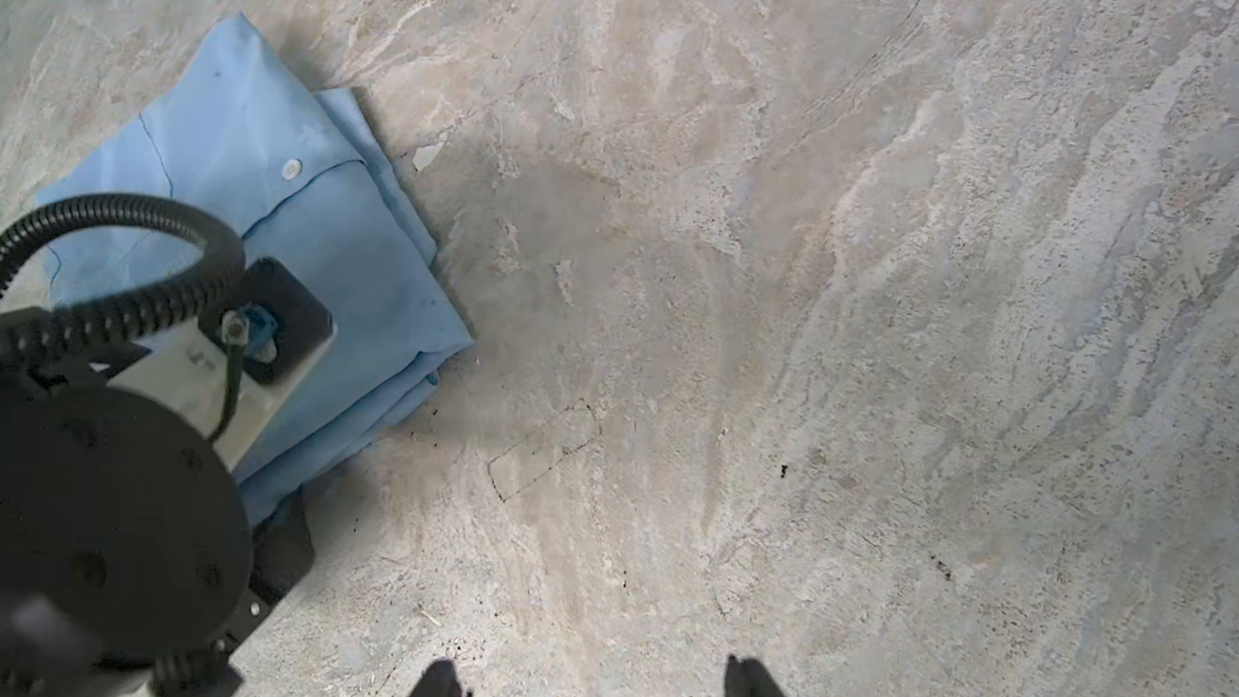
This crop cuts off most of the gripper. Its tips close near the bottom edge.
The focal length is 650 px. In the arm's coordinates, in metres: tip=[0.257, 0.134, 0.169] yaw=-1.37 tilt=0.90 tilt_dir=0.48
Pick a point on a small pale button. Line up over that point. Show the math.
Small pale button: pixel (290, 166)
Where the gripper would land: (727, 640)
Gap right in the image ≈ -0.212 m
Gap up in the image ≈ 0.220 m
Image right, in the arm's axes = (cos(yaw), sin(yaw)) = (cos(-1.37), sin(-1.37)) = (0.199, -0.980)
Image up, in the arm's axes = (-sin(yaw), cos(yaw)) = (0.980, 0.199)
Move = gap right * image right + gap up * image up = -0.212 * (0.199, -0.980) + 0.220 * (0.980, 0.199) = (0.173, 0.252) m
New position = tip + move = (0.257, 0.134) + (0.173, 0.252) = (0.430, 0.386) m
Distance to move = sqrt(0.173^2 + 0.252^2) = 0.306 m
Lined up before moving (within 0.02 m)? 0.306 >= 0.02, so no
